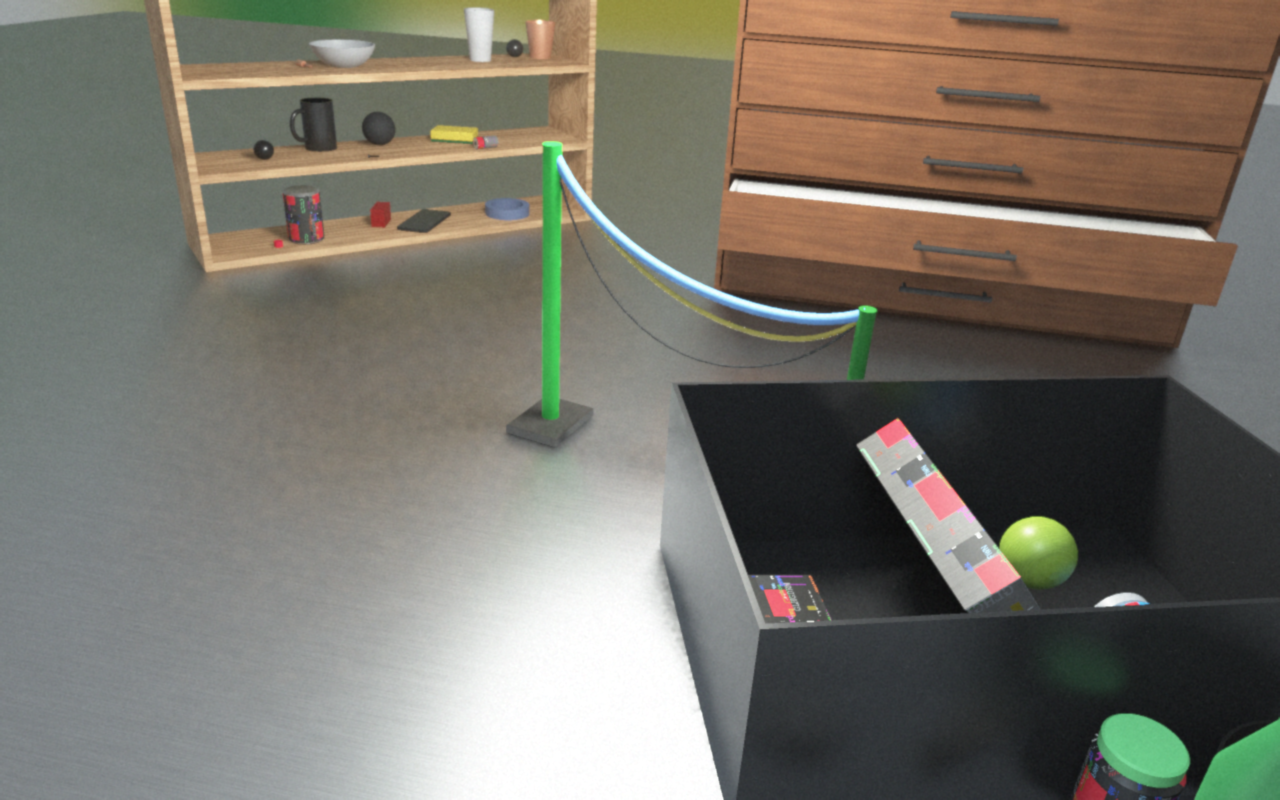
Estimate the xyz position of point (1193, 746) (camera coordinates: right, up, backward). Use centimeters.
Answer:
(47.7, -29.9, -80.8)

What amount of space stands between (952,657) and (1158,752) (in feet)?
0.578

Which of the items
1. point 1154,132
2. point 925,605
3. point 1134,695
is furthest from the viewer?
point 1154,132

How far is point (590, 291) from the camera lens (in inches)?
73.63

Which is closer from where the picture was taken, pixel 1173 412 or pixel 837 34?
pixel 1173 412

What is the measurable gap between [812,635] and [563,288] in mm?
1284

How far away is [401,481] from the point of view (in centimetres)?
122.7

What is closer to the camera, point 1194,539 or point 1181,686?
point 1181,686

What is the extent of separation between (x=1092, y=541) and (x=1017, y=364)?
1.789 ft

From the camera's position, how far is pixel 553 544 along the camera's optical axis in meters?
1.122

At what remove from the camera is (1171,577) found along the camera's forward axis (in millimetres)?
1107

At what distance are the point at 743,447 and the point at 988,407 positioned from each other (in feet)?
0.960

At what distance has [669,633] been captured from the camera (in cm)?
99.3

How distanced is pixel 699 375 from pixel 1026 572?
0.721 m

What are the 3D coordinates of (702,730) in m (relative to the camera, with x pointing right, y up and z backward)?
(0.059, -0.310, -0.877)

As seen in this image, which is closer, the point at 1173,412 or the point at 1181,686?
the point at 1181,686

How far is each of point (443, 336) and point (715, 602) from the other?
958 millimetres

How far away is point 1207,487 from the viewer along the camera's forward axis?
104.7 centimetres

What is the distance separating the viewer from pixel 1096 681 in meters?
0.753

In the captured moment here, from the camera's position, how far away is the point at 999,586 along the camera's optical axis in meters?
0.795

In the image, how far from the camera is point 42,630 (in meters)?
0.951

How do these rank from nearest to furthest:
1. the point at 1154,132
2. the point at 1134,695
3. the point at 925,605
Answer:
the point at 1134,695 < the point at 925,605 < the point at 1154,132

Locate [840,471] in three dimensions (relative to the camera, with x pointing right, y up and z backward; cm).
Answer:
(23.7, -8.5, -110.9)
